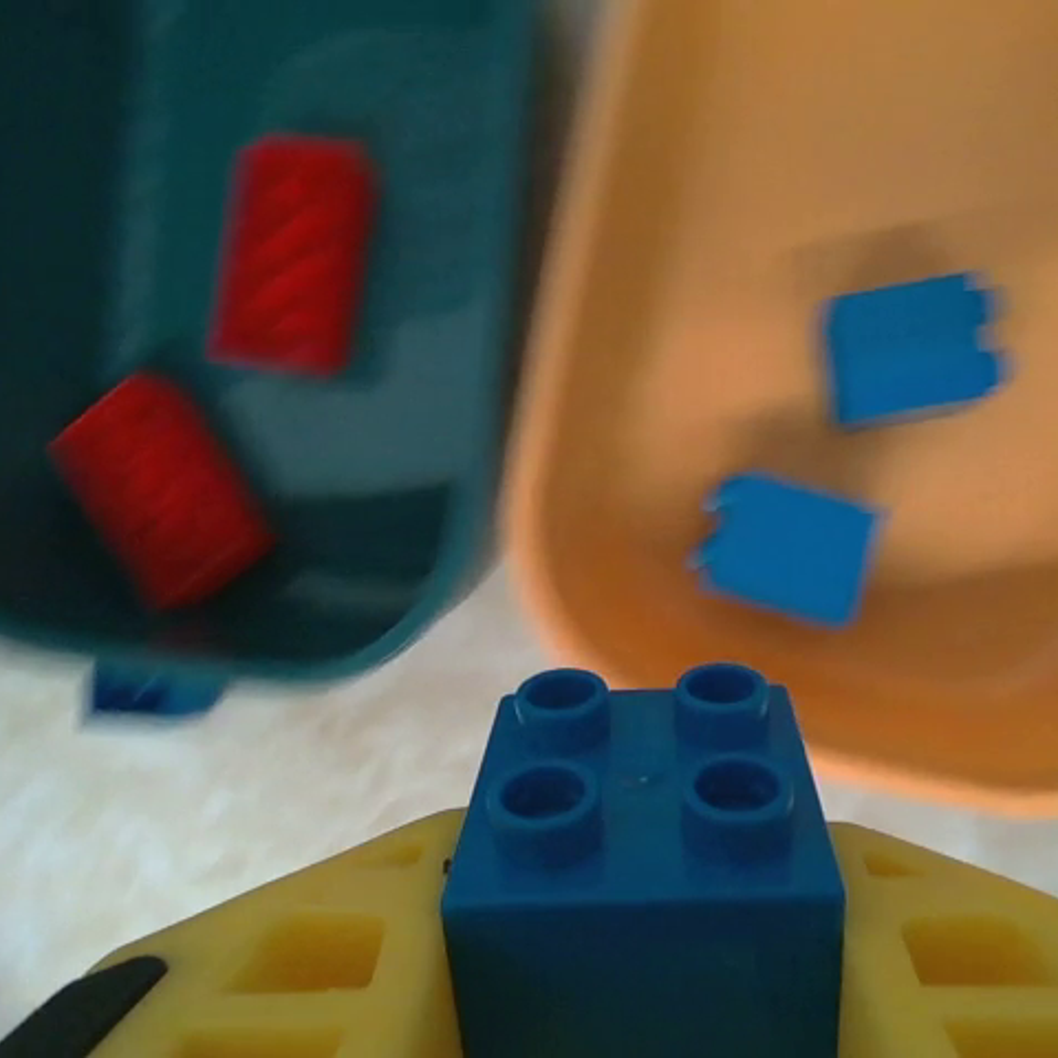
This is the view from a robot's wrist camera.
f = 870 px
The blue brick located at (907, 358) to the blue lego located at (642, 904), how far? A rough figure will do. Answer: about 7 inches
